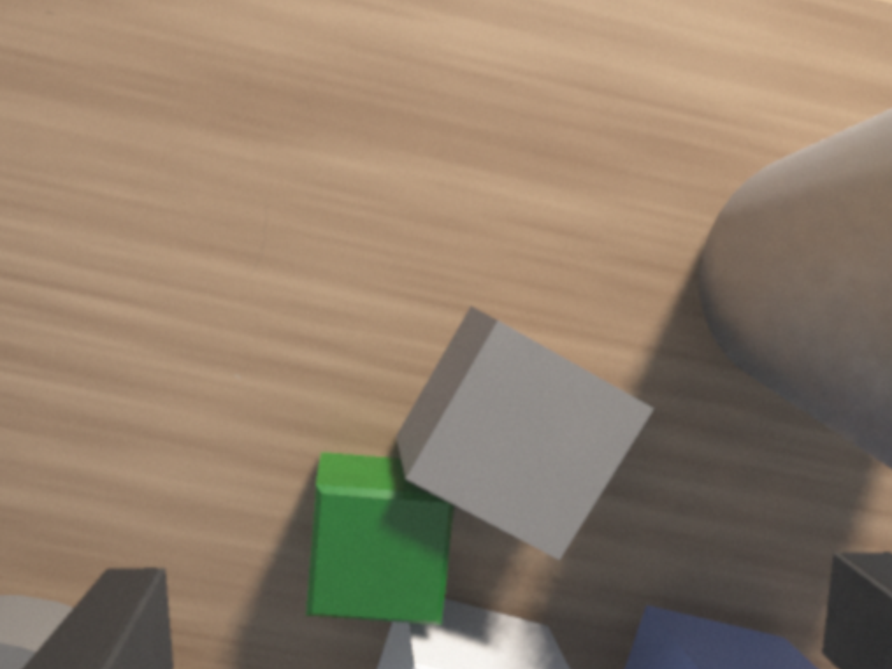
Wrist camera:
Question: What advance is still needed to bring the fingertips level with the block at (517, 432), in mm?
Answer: About 59 millimetres, forward only.

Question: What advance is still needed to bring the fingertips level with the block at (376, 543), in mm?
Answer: About 64 millimetres, forward only.

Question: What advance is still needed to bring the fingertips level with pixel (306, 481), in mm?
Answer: About 95 millimetres, forward only.

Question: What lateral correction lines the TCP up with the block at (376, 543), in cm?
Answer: Looks like 1.7 centimetres left.

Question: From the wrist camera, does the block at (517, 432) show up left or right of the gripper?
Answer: For the block at (517, 432), it's right.

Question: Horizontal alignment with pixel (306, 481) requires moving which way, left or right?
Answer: From what I can see, left.

